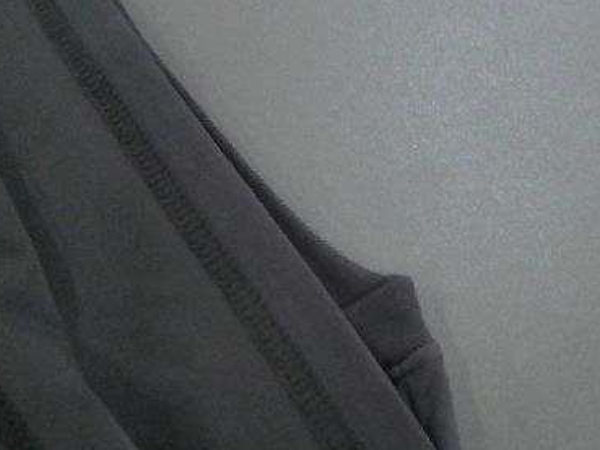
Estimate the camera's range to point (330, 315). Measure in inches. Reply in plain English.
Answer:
The camera sees point (330, 315) at a depth of 7.3 inches.
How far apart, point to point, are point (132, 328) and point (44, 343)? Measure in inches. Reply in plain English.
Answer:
From point (132, 328) to point (44, 343) it is 0.8 inches.
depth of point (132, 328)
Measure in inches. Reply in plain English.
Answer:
From the viewpoint of this photo, point (132, 328) is 7.7 inches away.
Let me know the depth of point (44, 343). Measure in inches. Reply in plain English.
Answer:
From the lens, point (44, 343) is about 7.5 inches away.
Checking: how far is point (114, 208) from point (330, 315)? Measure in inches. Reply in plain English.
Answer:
As the crow flies, point (114, 208) to point (330, 315) is 2.7 inches.
